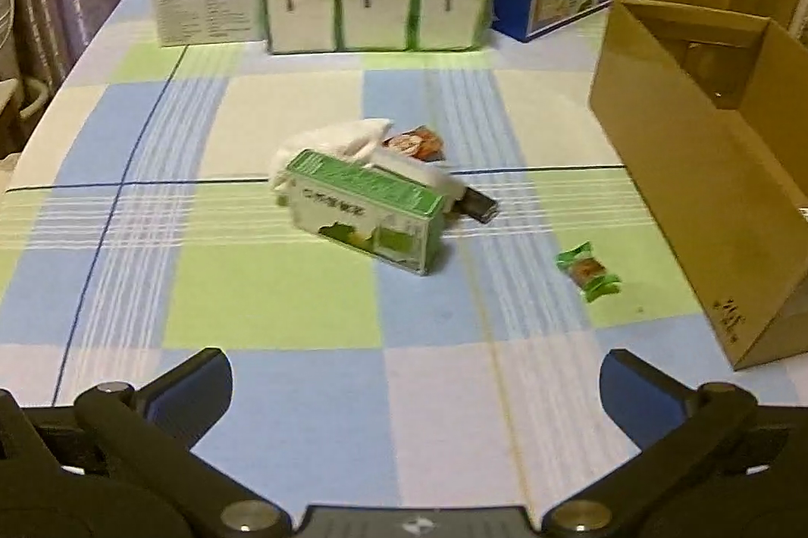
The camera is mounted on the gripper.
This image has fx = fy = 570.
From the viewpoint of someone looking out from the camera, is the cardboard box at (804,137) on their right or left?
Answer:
right
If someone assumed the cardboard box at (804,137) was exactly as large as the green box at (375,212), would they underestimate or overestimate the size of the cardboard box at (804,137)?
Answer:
underestimate
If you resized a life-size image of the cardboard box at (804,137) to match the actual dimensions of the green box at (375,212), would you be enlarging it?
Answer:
no
